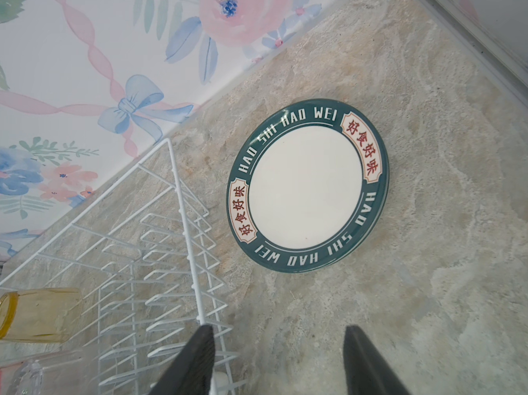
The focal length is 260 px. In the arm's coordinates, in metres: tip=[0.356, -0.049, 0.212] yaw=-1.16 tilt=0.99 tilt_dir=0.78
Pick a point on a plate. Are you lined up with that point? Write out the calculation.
Plate: pixel (307, 182)
Going straight down, the gripper lands at: (374, 324)
Offset right in the picture: about -0.053 m
Offset up in the picture: about 0.146 m
Picture right, in the arm's axes = (cos(yaw), sin(yaw)) = (cos(-1.16), sin(-1.16)) = (0.399, -0.917)
Picture up, in the arm's axes = (-sin(yaw), cos(yaw)) = (0.917, 0.399)
Move = offset right * picture right + offset up * picture up = -0.053 * (0.399, -0.917) + 0.146 * (0.917, 0.399) = (0.113, 0.107) m
Goal = tip + move = (0.356, -0.049) + (0.113, 0.107) = (0.469, 0.058) m
Length of the move = sqrt(0.113^2 + 0.107^2) = 0.156 m
Lined up (within 0.02 m)? 0.156 >= 0.02, so no
